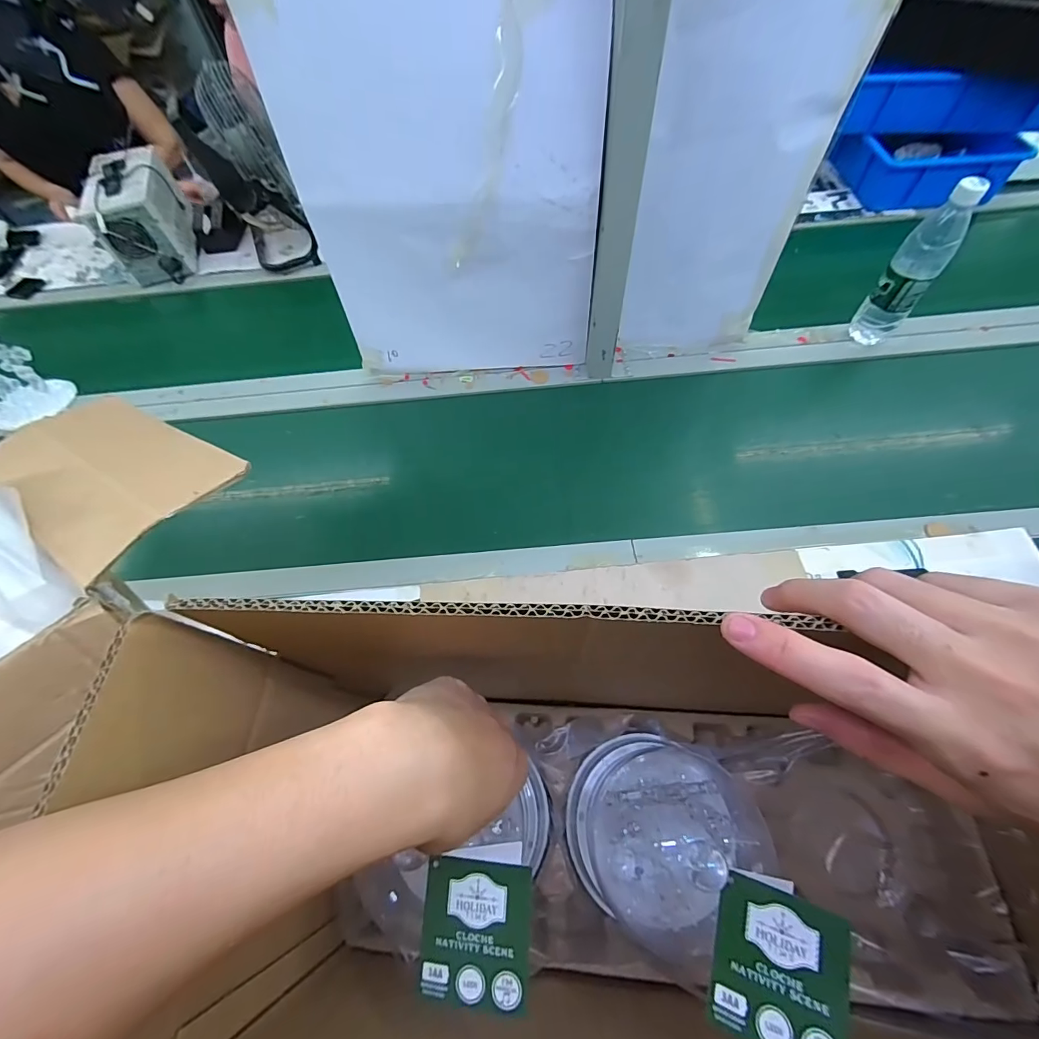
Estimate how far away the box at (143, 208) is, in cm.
98.5
